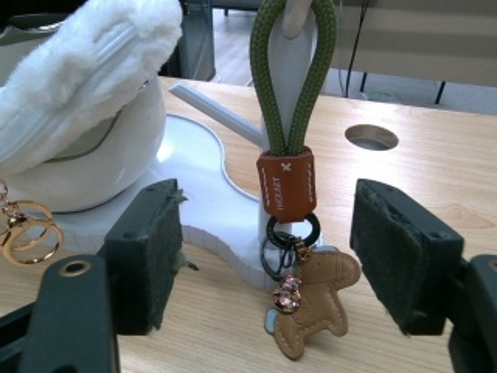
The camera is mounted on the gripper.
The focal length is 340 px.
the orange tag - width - 23 mm
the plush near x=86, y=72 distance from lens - 130 mm
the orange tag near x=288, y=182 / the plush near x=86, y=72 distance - 92 mm
